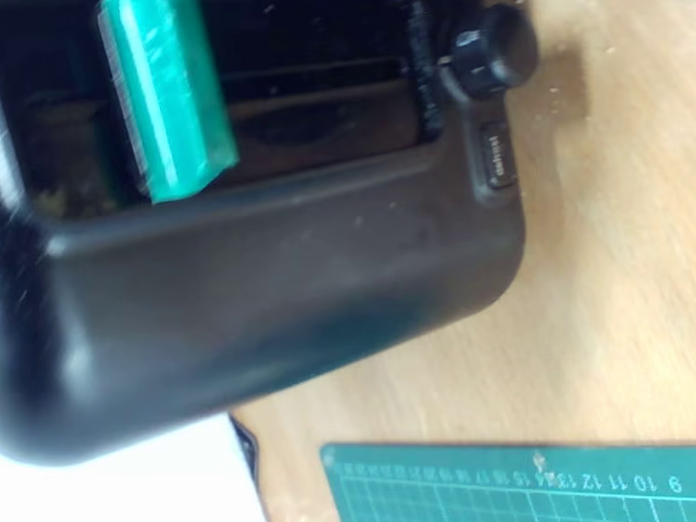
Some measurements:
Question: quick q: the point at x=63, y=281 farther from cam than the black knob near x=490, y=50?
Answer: No

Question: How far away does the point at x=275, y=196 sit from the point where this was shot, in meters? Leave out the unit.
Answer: 0.24

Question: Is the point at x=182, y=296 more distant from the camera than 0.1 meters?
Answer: Yes

